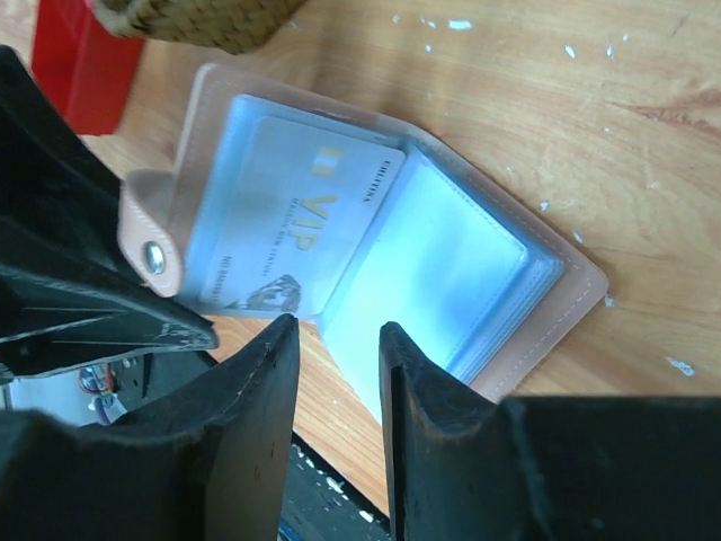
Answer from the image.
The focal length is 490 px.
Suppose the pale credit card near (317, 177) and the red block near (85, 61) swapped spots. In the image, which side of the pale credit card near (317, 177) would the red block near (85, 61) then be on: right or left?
right
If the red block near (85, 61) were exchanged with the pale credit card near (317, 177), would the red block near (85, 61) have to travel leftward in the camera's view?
no
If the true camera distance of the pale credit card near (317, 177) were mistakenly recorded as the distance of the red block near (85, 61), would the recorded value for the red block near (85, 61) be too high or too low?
too low
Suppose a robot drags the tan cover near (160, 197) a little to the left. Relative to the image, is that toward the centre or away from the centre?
away from the centre
